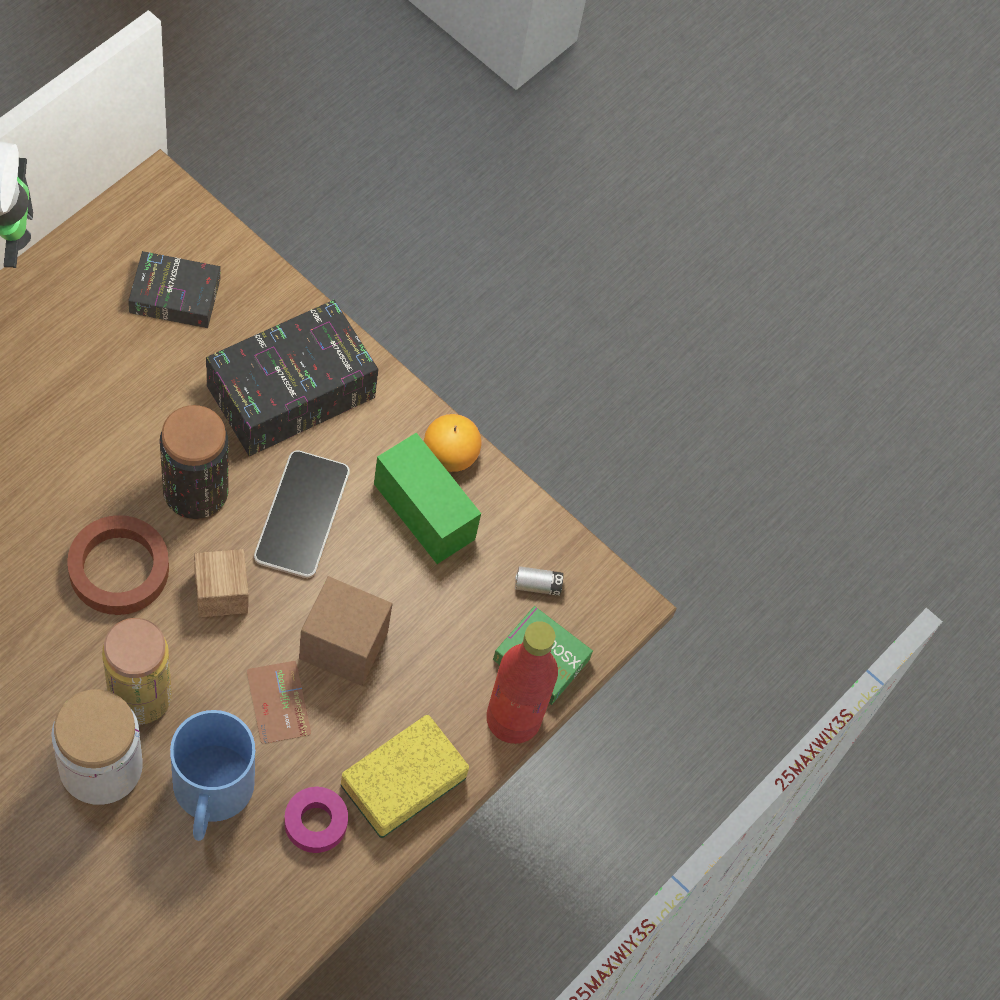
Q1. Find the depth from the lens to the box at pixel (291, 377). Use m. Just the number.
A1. 2.46

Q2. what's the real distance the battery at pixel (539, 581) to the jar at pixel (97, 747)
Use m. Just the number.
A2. 0.52

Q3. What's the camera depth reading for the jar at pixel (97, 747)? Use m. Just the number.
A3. 2.19

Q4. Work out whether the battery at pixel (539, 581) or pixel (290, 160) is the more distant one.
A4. pixel (290, 160)

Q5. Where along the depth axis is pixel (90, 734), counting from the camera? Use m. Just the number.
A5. 2.20

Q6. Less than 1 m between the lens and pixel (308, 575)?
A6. No

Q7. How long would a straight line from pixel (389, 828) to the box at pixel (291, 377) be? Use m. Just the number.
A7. 0.52

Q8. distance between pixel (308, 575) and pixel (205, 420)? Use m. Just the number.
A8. 0.21

